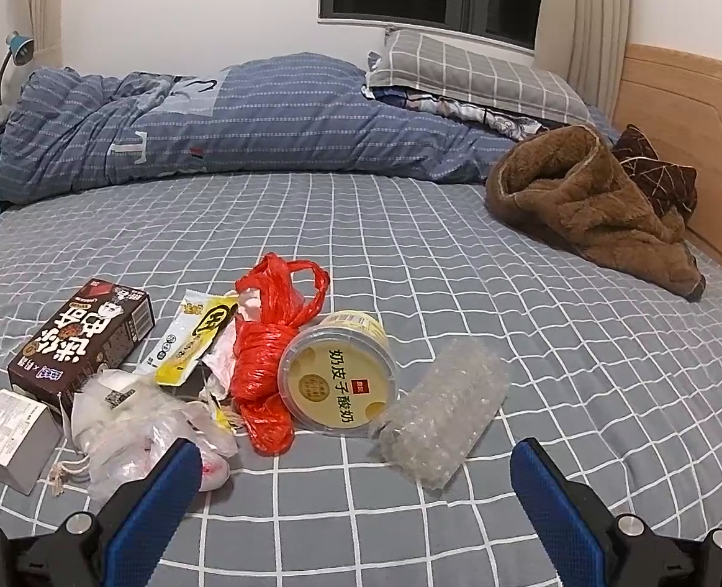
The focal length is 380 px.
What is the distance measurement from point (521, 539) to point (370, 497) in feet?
0.370

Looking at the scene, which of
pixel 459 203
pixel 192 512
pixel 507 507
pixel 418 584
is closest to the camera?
pixel 418 584

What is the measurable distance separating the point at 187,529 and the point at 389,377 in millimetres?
174

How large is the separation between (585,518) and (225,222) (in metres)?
0.673

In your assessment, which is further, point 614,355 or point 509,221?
point 509,221

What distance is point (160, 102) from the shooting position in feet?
2.788

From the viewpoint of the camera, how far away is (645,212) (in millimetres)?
602

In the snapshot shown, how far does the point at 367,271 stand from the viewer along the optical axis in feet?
1.631

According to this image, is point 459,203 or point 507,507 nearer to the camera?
point 507,507

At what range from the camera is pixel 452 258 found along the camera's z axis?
0.551m

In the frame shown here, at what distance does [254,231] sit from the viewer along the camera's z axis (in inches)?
23.98

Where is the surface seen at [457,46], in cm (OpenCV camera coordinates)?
(33.4, -88.1, 111.6)

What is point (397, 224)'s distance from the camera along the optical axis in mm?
666

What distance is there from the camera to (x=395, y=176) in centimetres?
93.3

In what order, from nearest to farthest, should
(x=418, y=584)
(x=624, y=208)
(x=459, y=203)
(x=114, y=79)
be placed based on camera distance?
(x=418, y=584), (x=624, y=208), (x=459, y=203), (x=114, y=79)

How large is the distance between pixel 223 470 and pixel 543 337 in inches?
14.03

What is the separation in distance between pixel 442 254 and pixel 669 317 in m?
0.377

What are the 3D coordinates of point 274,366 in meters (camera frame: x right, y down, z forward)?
(-0.066, 0.054, 0.281)

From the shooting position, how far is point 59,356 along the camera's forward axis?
0.262 meters

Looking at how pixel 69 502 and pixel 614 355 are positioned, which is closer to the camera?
pixel 69 502

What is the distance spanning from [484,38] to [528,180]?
826 mm

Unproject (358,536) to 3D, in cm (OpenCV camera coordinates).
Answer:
(-0.1, 15.0, 20.3)

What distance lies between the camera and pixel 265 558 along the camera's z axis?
18.7 cm
